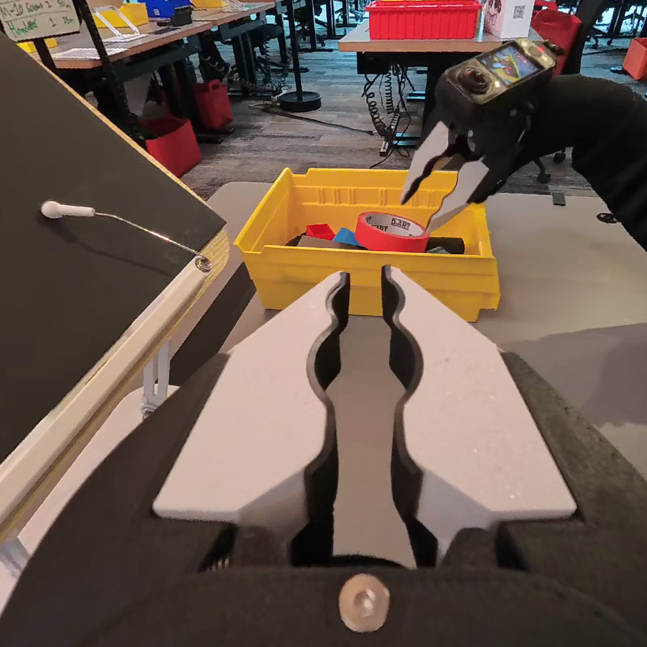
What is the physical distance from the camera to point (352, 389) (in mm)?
426

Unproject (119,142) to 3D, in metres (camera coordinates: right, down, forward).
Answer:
(-0.148, -0.136, 0.325)

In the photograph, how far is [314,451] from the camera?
2.87 inches

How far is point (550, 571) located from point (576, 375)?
0.423m

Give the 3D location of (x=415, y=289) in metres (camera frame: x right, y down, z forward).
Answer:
(0.027, -0.010, 0.116)

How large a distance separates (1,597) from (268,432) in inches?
14.43

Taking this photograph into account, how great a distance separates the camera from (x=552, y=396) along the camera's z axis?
0.079m

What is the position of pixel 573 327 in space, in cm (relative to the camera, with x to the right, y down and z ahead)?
(29.4, 0.3, 45.3)

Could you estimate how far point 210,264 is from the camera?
0.988ft

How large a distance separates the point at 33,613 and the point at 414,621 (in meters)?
0.047

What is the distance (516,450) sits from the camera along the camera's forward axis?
6.9 cm

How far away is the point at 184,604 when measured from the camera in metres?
0.052

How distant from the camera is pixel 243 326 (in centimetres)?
51.7

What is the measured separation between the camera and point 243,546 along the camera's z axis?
0.060 meters

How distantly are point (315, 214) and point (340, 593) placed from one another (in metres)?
0.619

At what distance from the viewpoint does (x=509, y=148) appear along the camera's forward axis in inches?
14.28
